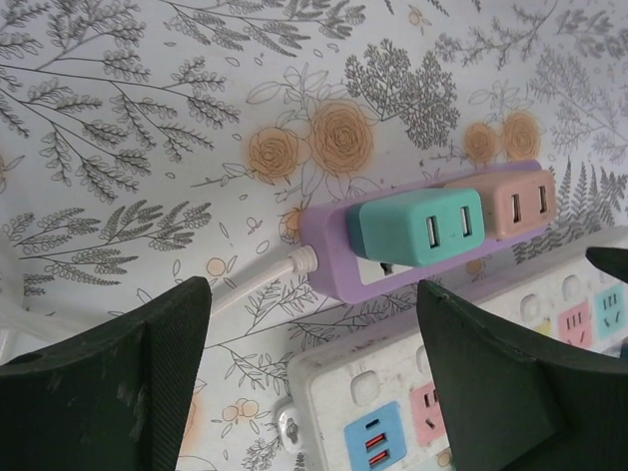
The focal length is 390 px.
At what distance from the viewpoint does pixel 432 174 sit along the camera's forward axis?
9.77 inches

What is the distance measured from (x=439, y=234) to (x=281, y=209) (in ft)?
0.283

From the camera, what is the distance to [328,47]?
8.42 inches

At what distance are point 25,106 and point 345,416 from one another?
0.199 metres

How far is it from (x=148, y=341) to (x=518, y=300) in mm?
226

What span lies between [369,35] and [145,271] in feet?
0.583

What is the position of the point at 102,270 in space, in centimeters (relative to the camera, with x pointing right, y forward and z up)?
(-9.4, 17.2, -1.6)

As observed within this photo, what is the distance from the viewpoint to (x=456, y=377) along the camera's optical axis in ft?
0.357

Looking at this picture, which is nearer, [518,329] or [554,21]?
[518,329]

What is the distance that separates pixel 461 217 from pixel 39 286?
0.584ft

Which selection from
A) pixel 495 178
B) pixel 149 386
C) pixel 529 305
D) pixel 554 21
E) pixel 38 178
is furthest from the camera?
pixel 554 21

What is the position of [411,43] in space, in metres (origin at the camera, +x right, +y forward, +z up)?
(0.059, 0.237, 0.117)

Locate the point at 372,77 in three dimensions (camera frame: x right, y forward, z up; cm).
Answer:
(3.4, 22.7, 9.2)

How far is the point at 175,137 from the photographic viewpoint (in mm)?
182

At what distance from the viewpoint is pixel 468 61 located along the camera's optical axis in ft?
0.844

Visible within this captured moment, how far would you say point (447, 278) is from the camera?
0.844 feet

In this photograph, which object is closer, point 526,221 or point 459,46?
point 526,221

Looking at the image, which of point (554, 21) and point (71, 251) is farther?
point (554, 21)

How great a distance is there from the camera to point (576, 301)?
0.268 meters

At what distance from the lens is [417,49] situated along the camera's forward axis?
0.239m

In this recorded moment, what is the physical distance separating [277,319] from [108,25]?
0.159m

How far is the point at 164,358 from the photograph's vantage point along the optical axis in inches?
4.00

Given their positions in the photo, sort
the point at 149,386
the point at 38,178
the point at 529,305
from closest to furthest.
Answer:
1. the point at 149,386
2. the point at 38,178
3. the point at 529,305
